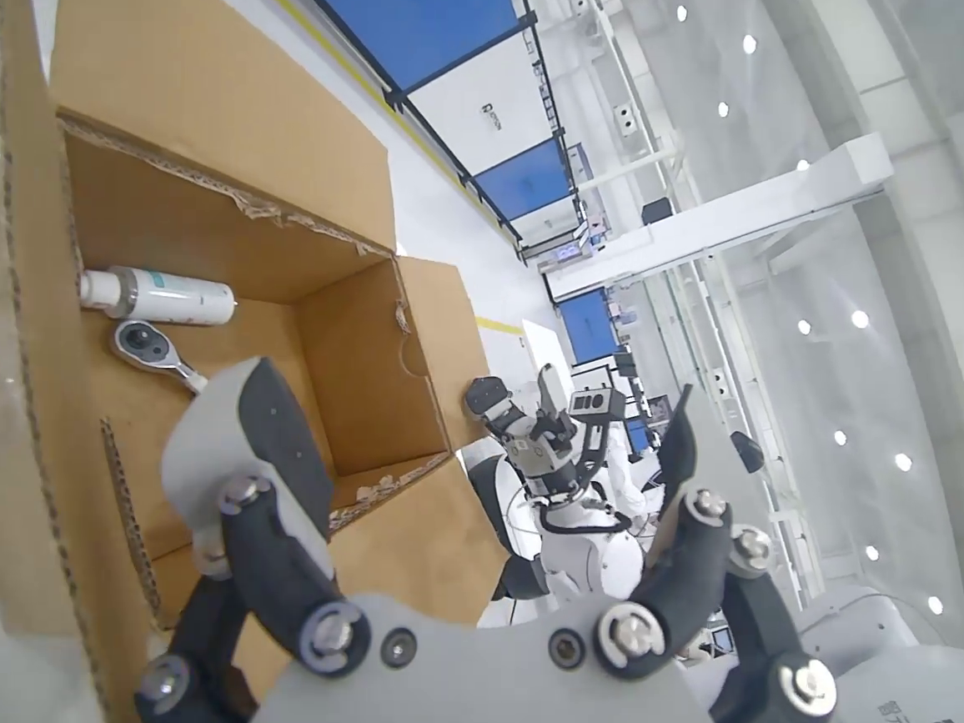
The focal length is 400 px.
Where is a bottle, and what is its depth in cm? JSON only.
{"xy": [159, 296], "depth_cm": 29.7}
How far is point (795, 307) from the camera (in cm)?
572.4
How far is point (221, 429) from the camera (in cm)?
8.1
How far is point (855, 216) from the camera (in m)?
4.441
